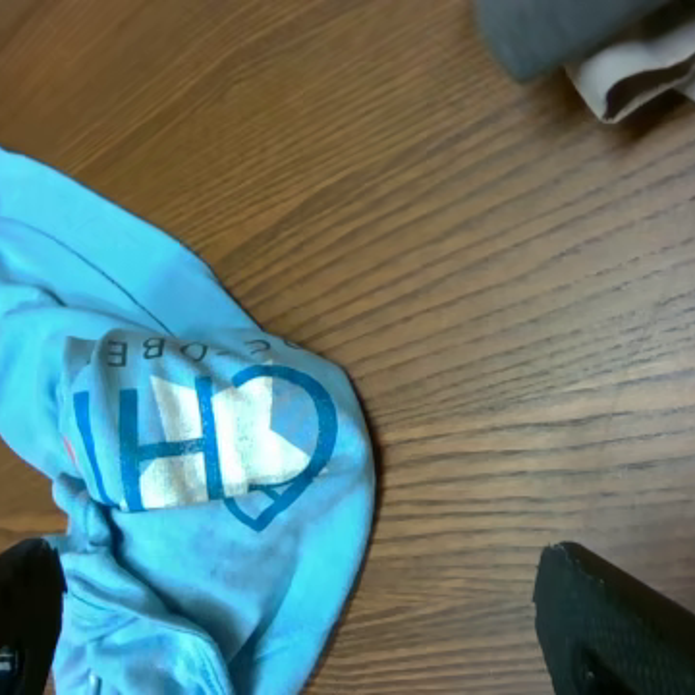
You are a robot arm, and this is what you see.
In this image, the depth of the cloth near (85, 348) is roughly 287 millimeters.
In this image, the cloth near (85, 348) sits on the gripper's left.
